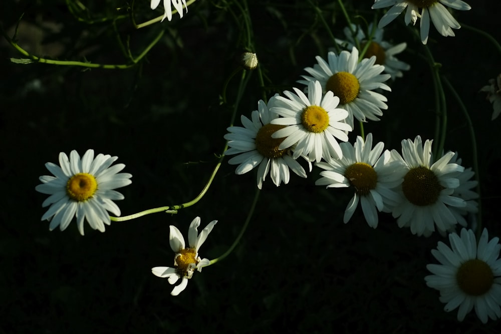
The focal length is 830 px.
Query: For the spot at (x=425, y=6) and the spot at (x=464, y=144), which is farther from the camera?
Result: Looks like the spot at (x=464, y=144).
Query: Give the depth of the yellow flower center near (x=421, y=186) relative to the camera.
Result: About 435 mm.
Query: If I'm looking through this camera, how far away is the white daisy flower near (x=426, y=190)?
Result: It's 435 mm away.
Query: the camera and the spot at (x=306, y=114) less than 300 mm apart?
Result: no
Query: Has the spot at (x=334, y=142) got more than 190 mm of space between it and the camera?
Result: yes
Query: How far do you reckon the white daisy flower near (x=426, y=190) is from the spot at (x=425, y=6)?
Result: Approximately 99 mm.
